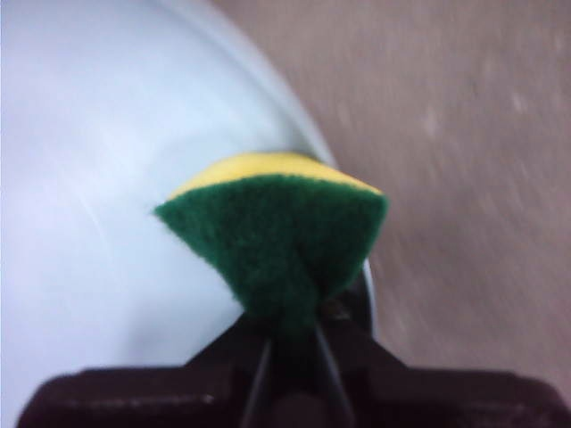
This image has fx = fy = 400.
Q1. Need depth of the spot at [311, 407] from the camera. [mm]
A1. About 87 mm from the camera.

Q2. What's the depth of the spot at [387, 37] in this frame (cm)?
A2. Approximately 36.6 cm.

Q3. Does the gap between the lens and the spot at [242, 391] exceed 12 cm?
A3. No.

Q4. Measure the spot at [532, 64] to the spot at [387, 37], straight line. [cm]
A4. Looks like 14.0 cm.

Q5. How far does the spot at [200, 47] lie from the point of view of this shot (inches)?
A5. The depth is 8.0 in.

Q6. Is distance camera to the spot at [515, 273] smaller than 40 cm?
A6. Yes.

